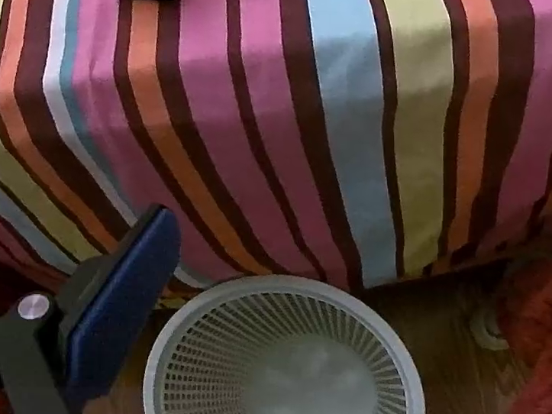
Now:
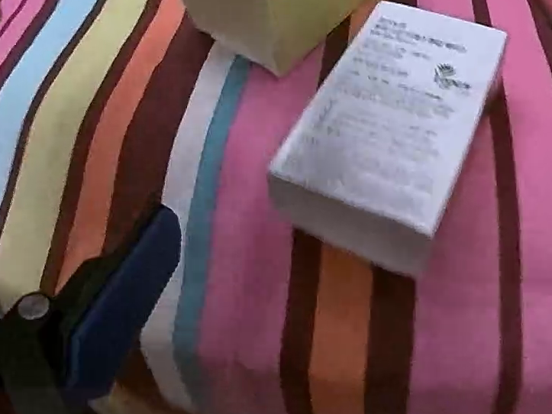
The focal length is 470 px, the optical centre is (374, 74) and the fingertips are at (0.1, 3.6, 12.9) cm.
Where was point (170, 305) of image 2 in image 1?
[57, 60]
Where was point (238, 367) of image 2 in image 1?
[93, 82]
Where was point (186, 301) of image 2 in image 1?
[66, 56]
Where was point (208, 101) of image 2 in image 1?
out of view
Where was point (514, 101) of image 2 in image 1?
out of view
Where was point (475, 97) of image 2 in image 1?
out of view
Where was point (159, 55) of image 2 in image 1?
out of view
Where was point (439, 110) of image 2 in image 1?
out of view
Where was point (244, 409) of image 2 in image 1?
[105, 125]
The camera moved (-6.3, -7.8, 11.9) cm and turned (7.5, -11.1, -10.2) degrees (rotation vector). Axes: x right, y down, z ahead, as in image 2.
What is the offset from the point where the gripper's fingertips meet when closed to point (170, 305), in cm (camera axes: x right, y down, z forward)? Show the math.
Match in image 1: (57, 60)
Lens distortion: too large to triangulate
Depth: about 12.6 cm
Right of the camera: about -6.5 cm
Down from the camera: about 7.3 cm
From the fingertips = (right, down, depth) - fingertips = (-6.5, 7.3, 12.6) - (0.1, 3.6, 12.9) = (-6.6, 3.7, -0.3) cm
Is that point where the fingertips would close? no
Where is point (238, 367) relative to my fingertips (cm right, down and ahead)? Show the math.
Match in image 1: (93, 82)
Lens distortion: too large to triangulate
Depth: about 11.7 cm
Right of the camera: about -4.1 cm
Down from the camera: about 8.8 cm
From the fingertips = (right, down, depth) - fingertips = (-4.1, 8.8, 11.7) - (0.1, 3.6, 12.9) = (-4.2, 5.2, -1.2) cm
Is that point where the fingertips would close? no
